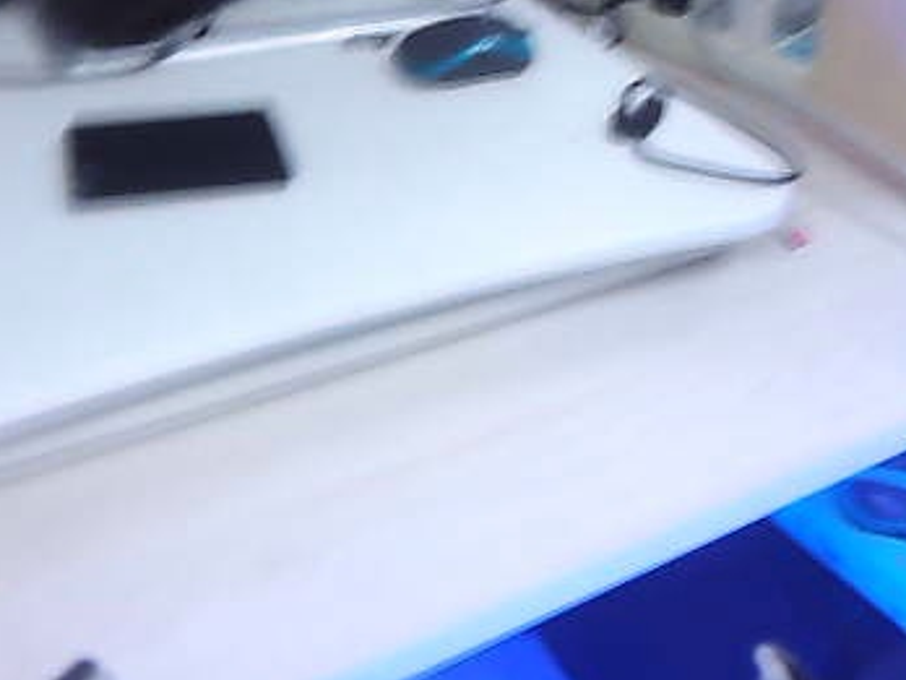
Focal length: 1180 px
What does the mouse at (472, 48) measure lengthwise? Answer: 9 centimeters
